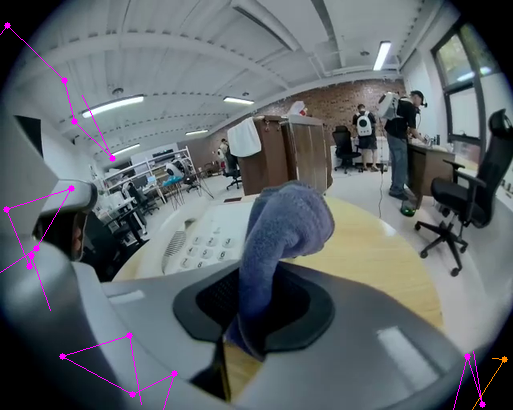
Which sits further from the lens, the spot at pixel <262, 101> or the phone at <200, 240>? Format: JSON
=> {"answer": "spot at pixel <262, 101>"}
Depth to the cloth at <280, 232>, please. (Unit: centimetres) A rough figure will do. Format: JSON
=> {"answer_cm": 8}
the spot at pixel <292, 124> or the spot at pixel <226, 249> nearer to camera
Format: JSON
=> {"answer": "spot at pixel <226, 249>"}
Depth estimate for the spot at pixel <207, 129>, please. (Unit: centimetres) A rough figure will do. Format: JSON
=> {"answer_cm": 485}
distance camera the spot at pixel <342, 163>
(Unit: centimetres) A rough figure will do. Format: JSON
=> {"answer_cm": 267}
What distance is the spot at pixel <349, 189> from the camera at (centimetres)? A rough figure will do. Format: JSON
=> {"answer_cm": 165}
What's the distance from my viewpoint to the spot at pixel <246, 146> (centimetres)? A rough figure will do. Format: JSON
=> {"answer_cm": 76}
